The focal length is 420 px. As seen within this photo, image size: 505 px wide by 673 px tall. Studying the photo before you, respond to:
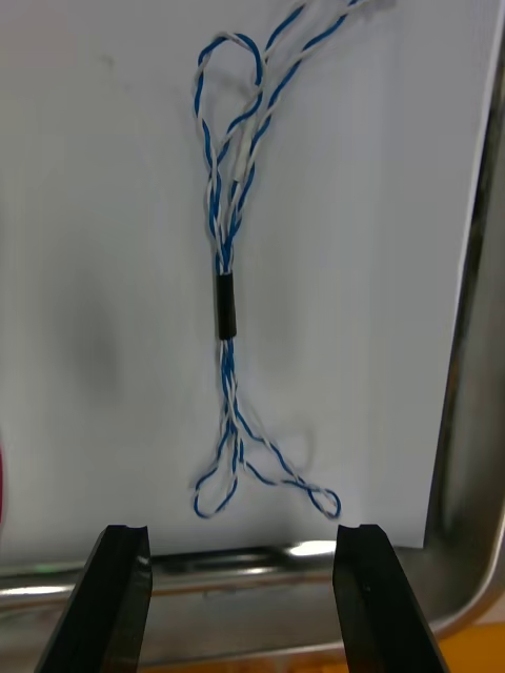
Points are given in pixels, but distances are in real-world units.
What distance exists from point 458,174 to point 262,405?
0.090m

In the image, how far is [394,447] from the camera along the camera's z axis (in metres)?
0.147

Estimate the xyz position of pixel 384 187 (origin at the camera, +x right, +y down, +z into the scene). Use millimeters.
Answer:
(40, -42, 117)

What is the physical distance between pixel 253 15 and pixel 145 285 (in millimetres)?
73

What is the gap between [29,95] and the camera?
0.330 feet

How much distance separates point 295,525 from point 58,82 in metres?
0.159

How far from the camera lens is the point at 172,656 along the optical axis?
0.135 m

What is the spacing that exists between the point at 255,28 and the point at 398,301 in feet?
0.275

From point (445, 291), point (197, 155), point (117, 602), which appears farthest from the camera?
point (445, 291)

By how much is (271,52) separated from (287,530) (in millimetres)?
155

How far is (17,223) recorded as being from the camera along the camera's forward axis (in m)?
0.111

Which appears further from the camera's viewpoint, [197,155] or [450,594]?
[450,594]

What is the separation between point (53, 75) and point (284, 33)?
5.8cm

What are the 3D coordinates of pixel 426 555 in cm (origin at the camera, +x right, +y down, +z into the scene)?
(6.8, 8.1, 15.2)

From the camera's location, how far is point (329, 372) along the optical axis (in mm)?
135

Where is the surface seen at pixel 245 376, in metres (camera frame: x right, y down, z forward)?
(0.001, 0.013, 0.133)

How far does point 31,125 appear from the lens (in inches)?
4.05

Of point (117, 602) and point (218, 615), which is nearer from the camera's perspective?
point (117, 602)

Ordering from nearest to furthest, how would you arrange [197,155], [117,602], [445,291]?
[117,602]
[197,155]
[445,291]

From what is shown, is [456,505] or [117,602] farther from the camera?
[456,505]

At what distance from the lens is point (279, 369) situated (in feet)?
0.437

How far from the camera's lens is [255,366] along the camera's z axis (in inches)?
5.19

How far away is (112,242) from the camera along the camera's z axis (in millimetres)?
115
